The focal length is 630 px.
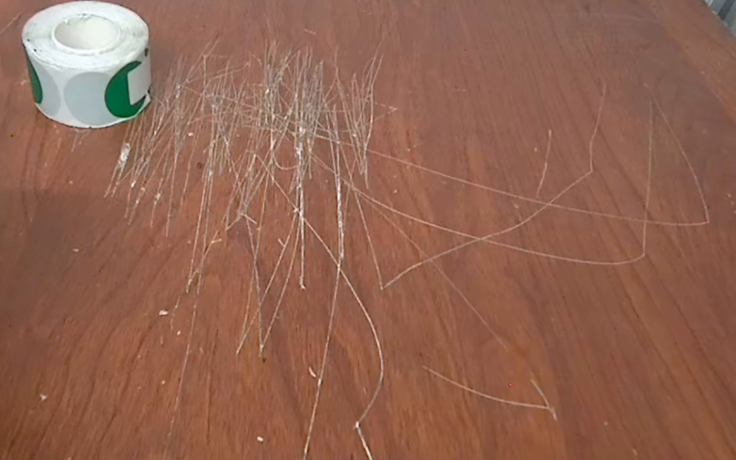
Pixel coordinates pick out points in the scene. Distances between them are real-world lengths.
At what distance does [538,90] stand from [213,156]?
7.21 inches

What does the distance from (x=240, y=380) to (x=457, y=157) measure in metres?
0.154

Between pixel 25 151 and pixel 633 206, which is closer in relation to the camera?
pixel 25 151

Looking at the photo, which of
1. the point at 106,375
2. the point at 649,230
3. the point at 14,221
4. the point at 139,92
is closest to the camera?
the point at 106,375

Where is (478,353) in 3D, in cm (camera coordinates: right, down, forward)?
(3.7, 4.2, 23.1)

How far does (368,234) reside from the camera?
0.260m

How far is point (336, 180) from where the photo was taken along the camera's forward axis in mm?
279

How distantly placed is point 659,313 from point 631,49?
20.0 cm

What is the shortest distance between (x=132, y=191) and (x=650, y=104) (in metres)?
0.278

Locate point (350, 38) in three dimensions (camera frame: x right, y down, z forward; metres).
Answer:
(-0.014, -0.099, 0.365)

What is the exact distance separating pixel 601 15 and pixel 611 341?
255 mm

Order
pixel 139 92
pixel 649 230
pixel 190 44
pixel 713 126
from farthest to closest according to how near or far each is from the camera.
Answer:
pixel 713 126 > pixel 190 44 > pixel 649 230 > pixel 139 92

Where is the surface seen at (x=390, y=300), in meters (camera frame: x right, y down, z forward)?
(0.006, 0.025, 0.239)

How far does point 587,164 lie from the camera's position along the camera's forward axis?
0.324 m

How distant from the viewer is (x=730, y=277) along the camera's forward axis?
0.948ft

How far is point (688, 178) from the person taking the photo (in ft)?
1.089

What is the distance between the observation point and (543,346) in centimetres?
24.0

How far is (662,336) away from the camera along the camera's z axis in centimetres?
25.6

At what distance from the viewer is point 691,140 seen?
35.5 cm

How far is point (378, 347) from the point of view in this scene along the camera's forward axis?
22.3cm

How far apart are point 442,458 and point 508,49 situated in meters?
0.254

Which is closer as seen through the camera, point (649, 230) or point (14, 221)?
point (14, 221)

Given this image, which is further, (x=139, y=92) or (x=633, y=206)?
(x=633, y=206)
